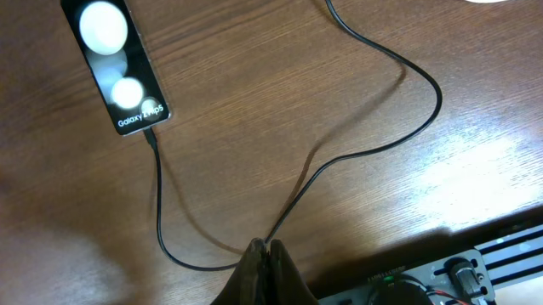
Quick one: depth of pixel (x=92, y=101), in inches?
It's 12.9 inches away.
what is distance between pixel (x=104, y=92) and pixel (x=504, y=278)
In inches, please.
I get 19.9 inches.
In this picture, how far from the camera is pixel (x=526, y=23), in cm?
That's 28.1 centimetres.
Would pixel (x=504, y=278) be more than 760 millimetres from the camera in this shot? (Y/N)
N
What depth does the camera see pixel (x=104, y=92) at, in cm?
Roughly 31.9 centimetres.
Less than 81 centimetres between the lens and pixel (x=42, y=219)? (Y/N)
Y
